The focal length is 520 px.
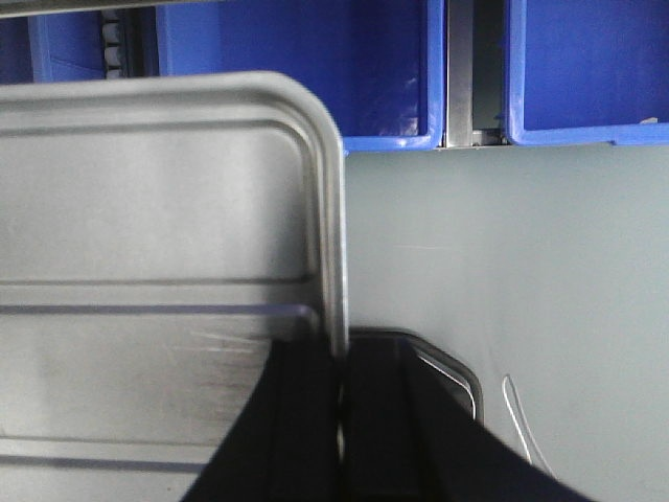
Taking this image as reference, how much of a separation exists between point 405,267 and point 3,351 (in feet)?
2.766

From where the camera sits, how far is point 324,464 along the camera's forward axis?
3.09 inches

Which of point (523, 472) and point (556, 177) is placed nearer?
point (523, 472)

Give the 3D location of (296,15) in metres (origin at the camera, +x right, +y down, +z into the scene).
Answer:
(-0.066, -0.381, 0.902)

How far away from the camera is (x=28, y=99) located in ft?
0.417

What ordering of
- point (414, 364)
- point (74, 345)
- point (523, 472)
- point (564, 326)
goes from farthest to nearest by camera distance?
point (564, 326), point (74, 345), point (414, 364), point (523, 472)

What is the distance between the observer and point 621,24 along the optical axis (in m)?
0.884

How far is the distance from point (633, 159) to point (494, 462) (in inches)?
41.13

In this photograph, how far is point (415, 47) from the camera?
87.3cm

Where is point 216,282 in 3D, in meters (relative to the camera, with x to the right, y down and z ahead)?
(-0.029, 0.012, 0.127)

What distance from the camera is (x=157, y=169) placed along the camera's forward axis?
4.90 inches

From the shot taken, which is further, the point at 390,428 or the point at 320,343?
the point at 320,343

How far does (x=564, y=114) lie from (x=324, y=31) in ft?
1.521

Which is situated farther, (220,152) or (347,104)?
(347,104)

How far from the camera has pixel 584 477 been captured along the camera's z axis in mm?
975

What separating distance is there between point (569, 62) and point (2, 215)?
950 mm

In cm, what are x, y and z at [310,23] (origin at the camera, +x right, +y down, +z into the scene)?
(-4.0, -36.4, 89.5)

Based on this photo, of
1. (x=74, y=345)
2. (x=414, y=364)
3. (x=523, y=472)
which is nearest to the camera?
(x=523, y=472)

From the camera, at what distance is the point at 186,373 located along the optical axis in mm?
132

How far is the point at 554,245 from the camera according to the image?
901mm

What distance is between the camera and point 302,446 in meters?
0.082

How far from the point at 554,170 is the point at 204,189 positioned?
0.884m

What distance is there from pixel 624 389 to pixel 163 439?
3.206 ft
